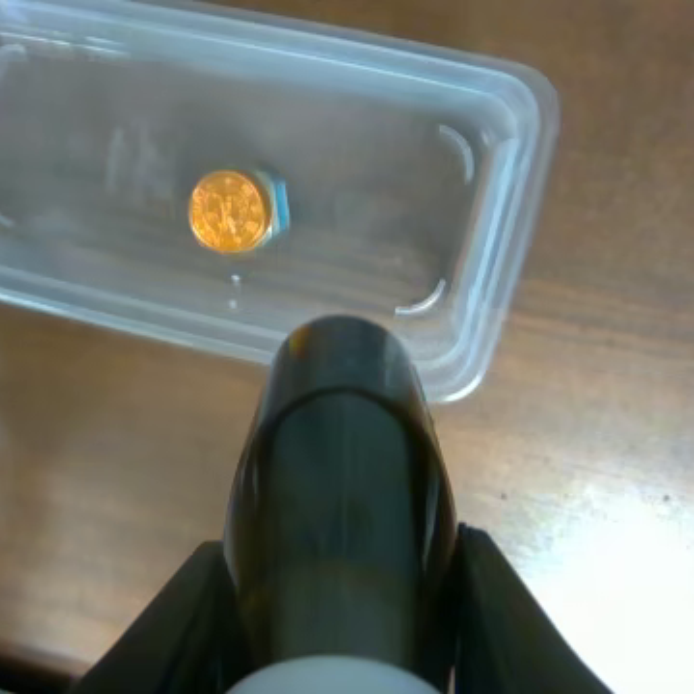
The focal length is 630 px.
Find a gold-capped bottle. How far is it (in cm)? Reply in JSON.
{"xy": [234, 209], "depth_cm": 30.1}
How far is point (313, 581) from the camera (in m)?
0.083
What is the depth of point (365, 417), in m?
0.102
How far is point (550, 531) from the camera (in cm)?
36.9
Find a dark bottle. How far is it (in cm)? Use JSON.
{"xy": [336, 463], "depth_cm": 9.5}
